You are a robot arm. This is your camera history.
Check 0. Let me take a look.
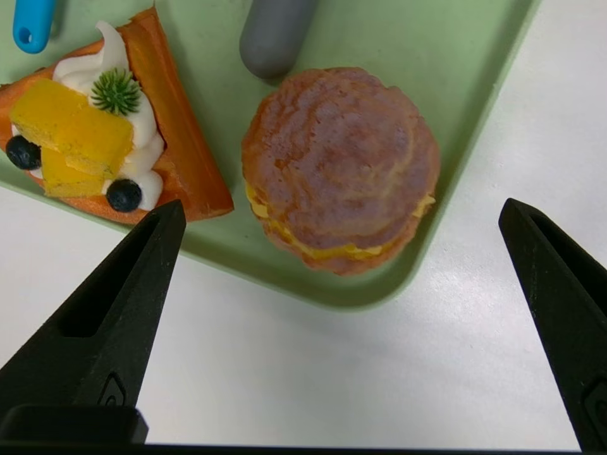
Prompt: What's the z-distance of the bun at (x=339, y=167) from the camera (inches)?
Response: approximately 5.1 in

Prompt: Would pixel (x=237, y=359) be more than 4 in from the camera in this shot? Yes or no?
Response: yes

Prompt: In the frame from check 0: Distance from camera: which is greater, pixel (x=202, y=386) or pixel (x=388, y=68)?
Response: pixel (x=202, y=386)

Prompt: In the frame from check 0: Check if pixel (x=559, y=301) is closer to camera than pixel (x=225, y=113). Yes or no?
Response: yes

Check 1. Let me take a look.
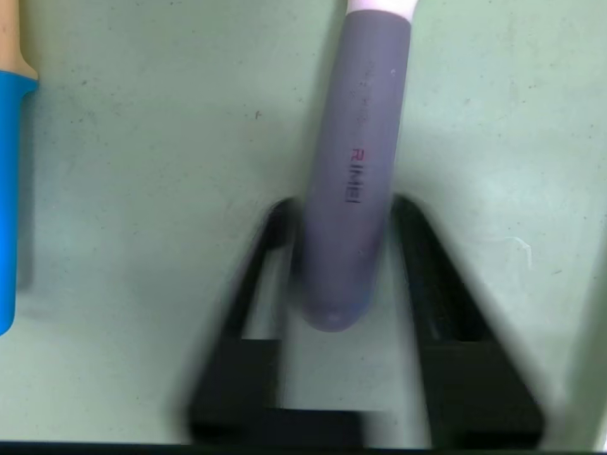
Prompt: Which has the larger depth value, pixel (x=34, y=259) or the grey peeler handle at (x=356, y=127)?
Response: pixel (x=34, y=259)

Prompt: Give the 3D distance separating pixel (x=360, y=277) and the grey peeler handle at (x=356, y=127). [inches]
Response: approximately 1.6 in

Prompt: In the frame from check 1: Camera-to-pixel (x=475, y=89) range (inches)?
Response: approximately 4.7 in

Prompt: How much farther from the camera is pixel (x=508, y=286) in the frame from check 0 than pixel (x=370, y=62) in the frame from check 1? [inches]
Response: 2.9 in

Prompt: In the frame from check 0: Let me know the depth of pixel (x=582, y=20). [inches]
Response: approximately 6.2 in

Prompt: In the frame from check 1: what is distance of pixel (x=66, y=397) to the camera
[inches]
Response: approximately 5.7 in

